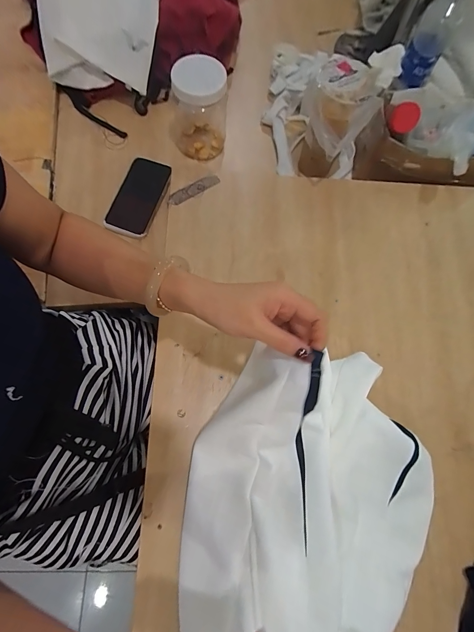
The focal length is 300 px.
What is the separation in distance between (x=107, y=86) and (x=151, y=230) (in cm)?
31.4

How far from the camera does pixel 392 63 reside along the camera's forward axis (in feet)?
1.650

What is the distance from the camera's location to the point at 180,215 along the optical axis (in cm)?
53.9

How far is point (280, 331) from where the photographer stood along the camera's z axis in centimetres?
27.0

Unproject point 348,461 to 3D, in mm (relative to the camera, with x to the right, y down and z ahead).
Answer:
(142, 190, 369)

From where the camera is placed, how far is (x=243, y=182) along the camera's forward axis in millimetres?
576

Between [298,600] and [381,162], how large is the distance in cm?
68.6

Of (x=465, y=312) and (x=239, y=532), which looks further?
(x=465, y=312)

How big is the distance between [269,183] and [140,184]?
0.814 feet

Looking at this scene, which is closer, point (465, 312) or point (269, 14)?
point (465, 312)

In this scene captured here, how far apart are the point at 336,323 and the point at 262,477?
26.6 centimetres

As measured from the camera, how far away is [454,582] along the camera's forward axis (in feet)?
1.186

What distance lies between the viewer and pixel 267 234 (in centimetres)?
54.4

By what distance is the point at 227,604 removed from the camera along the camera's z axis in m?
0.292

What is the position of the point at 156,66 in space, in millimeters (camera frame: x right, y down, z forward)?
(-164, -492, 653)

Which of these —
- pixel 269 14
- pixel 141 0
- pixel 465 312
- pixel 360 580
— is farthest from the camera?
pixel 269 14

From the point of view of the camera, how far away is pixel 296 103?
69.5 cm

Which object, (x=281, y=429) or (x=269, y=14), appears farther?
(x=269, y=14)

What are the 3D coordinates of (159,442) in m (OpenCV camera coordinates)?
(-0.110, 0.180, 0.392)

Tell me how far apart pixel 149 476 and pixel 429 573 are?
0.391 meters

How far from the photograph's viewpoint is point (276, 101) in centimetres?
67.8

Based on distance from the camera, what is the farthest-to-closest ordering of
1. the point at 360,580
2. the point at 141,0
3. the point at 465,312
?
1. the point at 141,0
2. the point at 465,312
3. the point at 360,580

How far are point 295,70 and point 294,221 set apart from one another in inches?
15.42
